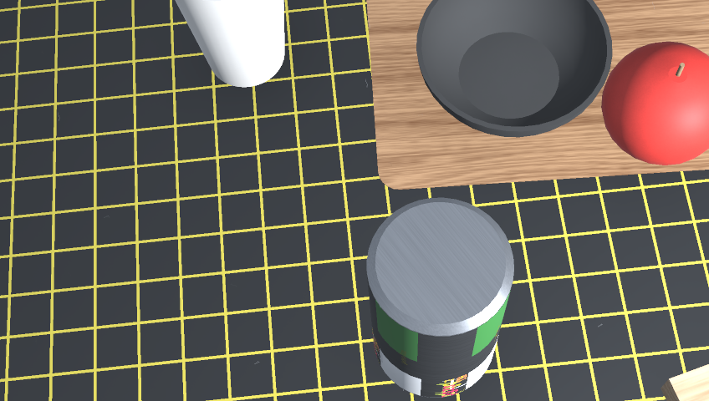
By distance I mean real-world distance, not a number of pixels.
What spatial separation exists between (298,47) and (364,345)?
0.644ft

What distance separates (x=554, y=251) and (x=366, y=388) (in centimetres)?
13.2

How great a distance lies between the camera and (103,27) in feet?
2.238

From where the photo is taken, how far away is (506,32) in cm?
66.2

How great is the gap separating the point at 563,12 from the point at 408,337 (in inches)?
10.28

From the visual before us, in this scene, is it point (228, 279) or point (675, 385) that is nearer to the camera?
point (675, 385)

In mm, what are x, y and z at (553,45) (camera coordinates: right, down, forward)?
(121, -94, 654)

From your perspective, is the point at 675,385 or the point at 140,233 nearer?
the point at 675,385

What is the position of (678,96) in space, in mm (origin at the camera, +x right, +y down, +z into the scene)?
(172, -55, 573)

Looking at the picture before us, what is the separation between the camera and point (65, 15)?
68.7 cm

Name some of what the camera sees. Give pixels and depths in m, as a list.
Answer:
- bowl (514, 61): 0.653 m
- can (437, 294): 0.472 m

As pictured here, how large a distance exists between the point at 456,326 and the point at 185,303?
7.70 inches

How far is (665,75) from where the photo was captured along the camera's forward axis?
577 millimetres

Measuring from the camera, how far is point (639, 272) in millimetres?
600

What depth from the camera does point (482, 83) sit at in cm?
64.8

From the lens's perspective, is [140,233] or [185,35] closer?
[140,233]

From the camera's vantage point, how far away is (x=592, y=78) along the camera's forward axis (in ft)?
2.057

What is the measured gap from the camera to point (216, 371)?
1.930ft
